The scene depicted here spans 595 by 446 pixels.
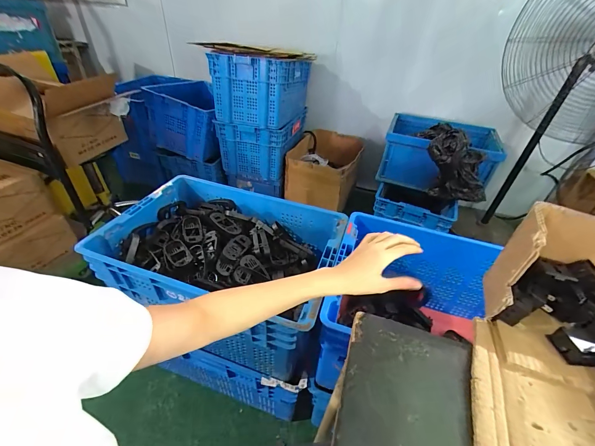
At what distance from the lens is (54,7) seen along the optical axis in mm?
1789

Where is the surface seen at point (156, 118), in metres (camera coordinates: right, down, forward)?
(-0.760, -0.563, 1.488)

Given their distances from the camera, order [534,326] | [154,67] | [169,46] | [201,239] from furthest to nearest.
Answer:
[154,67] → [169,46] → [201,239] → [534,326]

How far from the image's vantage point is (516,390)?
31.0 centimetres

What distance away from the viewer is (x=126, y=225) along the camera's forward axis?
734 mm

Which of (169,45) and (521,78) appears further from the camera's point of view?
(169,45)

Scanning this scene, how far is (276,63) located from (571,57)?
1.210 meters

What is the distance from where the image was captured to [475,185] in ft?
3.887

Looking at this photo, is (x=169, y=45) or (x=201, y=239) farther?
(x=169, y=45)

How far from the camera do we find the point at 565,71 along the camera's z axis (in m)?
1.163

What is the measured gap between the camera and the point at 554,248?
39.1 cm

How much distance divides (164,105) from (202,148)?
27.4 cm

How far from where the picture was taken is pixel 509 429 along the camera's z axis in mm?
282

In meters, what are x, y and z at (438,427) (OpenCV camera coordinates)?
(0.144, 0.208, 0.281)

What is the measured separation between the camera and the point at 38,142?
3.366 feet

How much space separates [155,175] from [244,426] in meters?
1.453

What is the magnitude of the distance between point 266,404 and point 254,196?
650 mm

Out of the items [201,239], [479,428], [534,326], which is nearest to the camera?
[479,428]

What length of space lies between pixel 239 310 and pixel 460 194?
121.3cm

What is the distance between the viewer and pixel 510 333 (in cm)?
36.5

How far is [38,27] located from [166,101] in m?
0.605

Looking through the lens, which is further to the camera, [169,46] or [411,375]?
[169,46]

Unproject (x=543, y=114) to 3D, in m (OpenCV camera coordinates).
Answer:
(1.147, -0.505, 1.289)
